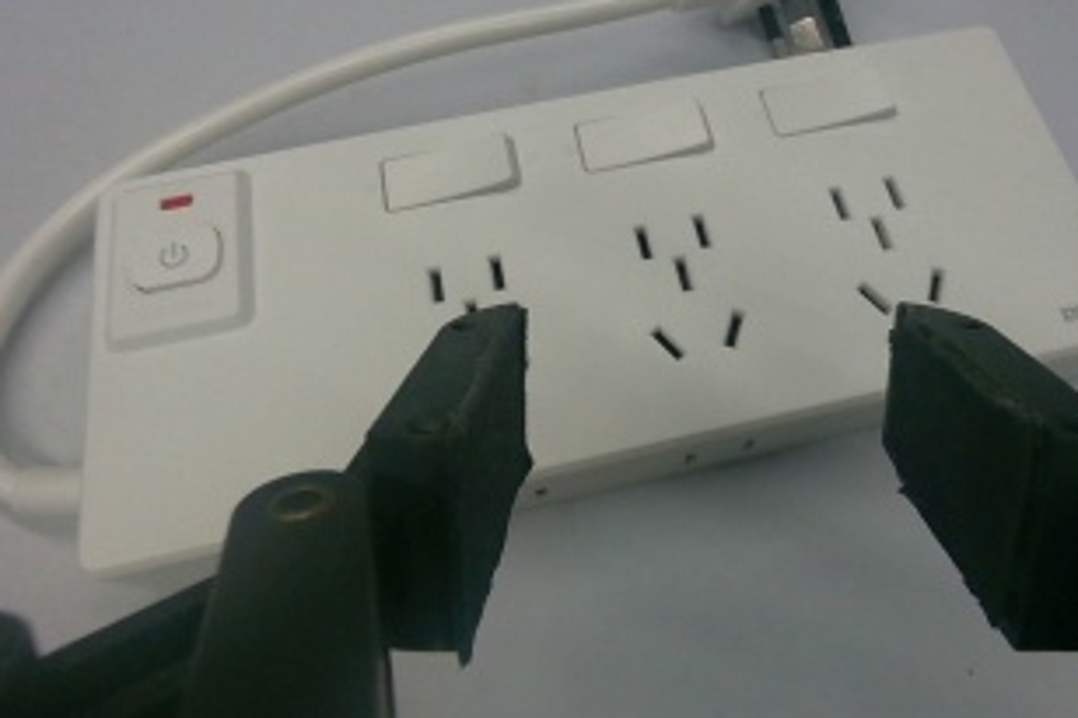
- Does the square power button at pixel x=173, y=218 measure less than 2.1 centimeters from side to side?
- nope
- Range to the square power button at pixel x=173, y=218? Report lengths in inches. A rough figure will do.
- Close to 6 inches.
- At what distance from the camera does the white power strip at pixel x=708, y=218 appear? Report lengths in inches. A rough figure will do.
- It's roughly 6 inches from the lens.
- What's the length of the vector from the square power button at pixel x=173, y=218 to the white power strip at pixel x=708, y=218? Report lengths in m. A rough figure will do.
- Around 0.11 meters.
